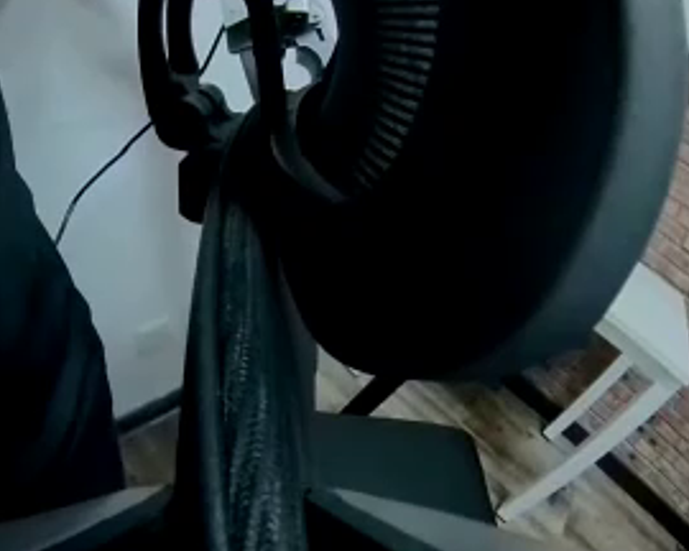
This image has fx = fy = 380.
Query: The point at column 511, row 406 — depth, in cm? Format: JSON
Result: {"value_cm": 159.0}
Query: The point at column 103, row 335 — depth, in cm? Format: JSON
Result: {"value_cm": 70.9}
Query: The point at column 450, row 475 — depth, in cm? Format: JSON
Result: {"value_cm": 46.8}
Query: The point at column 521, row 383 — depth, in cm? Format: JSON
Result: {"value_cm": 163.5}
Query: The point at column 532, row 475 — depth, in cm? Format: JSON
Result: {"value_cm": 133.8}
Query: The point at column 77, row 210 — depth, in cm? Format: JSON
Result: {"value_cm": 54.1}
